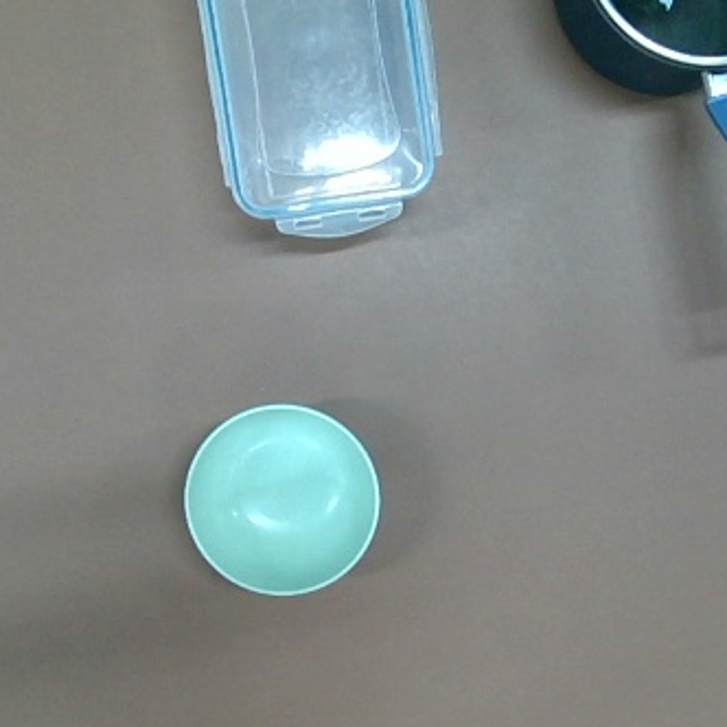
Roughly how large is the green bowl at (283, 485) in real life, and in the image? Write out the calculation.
Actual span ≈ 13.9 cm
Edges: (185, 500), (379, 500)
Span in the image = 379 - 185 = 194 px
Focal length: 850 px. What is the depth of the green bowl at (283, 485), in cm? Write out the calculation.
Distance from the camera = focal length * actual span / span in the image = 850 * 13.9 / 194 = 60.9 cm
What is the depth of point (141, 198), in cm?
60.3
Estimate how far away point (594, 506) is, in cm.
63.2
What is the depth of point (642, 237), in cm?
60.7
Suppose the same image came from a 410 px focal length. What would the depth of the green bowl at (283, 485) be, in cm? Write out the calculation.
Distance from the camera = focal length * actual span / span in the image = 410 * 13.9 / 194 = 29.4 cm
